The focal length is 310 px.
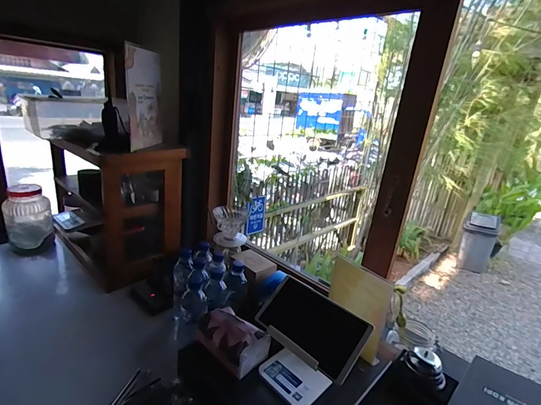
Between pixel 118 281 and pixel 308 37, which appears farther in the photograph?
pixel 308 37

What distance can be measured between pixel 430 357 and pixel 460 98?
2.270 metres

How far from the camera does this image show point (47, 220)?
3.755 feet

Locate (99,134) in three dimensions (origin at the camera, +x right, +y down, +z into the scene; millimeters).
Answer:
(-586, -233, 1016)

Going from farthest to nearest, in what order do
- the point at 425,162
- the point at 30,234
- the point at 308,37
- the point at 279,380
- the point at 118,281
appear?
the point at 425,162 > the point at 308,37 > the point at 30,234 > the point at 118,281 > the point at 279,380

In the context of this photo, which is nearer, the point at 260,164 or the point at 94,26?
the point at 94,26

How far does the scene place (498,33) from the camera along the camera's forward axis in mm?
1990

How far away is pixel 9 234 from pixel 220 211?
0.805 meters

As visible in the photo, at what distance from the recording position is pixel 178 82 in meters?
1.039

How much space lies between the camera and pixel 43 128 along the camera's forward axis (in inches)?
38.90

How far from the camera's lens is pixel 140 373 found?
2.304 feet

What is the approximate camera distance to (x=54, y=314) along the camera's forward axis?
37.11 inches

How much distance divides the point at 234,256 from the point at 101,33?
2.977 feet

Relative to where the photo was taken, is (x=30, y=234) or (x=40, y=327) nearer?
(x=40, y=327)

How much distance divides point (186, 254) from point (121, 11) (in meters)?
0.872

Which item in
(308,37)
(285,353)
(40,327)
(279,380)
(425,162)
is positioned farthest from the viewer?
(425,162)

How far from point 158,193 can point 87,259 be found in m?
0.390

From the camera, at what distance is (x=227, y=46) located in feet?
3.292

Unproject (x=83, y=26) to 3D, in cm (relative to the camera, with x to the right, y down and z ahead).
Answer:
(-61.9, -58.2, 97.7)

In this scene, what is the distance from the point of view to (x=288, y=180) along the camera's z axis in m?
2.660

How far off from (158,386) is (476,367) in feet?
2.477

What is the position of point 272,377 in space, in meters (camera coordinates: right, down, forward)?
(0.003, 0.361, 0.639)

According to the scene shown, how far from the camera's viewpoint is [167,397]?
24.56 inches
